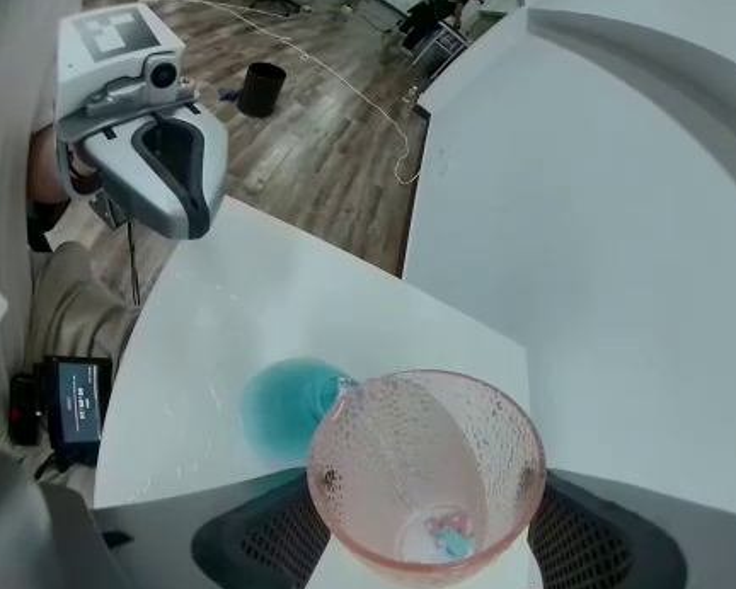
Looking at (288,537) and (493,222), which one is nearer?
(288,537)

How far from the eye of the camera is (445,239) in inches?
45.43

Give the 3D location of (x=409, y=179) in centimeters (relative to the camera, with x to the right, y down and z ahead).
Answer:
(29.3, -89.9, 195.5)

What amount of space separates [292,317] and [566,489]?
0.899 ft

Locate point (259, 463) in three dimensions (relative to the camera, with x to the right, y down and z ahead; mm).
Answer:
(-106, 147, 202)

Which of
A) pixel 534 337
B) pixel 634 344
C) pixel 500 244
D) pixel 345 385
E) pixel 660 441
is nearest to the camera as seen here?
pixel 345 385

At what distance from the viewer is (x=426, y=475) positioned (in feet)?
0.290

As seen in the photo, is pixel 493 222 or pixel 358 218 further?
pixel 358 218

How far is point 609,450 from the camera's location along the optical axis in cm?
26.8

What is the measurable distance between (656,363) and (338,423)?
542 millimetres

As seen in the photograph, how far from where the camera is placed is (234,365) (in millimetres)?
234

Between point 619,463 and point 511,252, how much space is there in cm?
65.5

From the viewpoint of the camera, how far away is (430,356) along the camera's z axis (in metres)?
0.342

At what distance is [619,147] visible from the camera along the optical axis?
50.4 centimetres

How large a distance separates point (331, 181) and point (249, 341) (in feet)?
4.920

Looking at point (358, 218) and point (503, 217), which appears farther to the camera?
point (358, 218)

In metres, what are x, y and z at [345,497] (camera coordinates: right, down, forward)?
(-0.012, 0.074, 0.078)

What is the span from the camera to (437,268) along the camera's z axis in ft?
3.623

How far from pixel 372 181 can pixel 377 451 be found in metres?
1.841

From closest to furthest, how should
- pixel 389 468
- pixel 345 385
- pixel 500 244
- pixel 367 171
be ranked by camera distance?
pixel 389 468, pixel 345 385, pixel 500 244, pixel 367 171

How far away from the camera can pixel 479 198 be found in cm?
105.5

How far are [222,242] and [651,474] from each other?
0.695 metres

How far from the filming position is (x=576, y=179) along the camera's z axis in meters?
0.614
